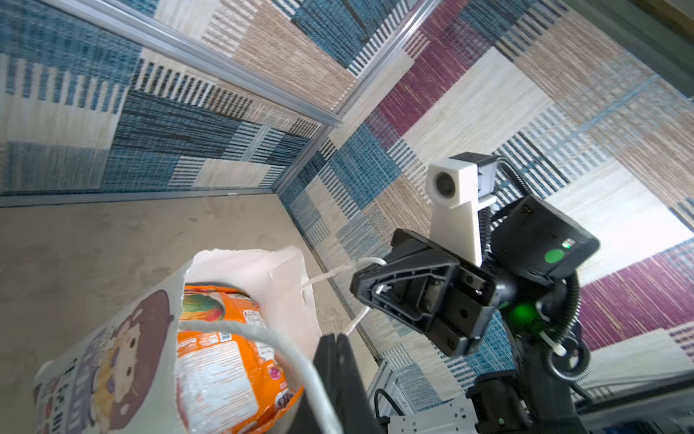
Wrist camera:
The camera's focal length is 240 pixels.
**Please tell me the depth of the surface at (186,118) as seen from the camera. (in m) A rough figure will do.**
Looks like 0.55 meters.

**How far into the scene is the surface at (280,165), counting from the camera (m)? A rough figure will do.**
Estimated at 0.93 meters.

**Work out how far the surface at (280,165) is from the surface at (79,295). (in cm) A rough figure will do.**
Around 64 centimeters, point to point.

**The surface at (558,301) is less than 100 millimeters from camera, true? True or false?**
False

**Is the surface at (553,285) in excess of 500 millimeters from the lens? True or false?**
False

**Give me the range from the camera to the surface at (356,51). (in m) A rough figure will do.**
Its depth is about 0.68 meters.

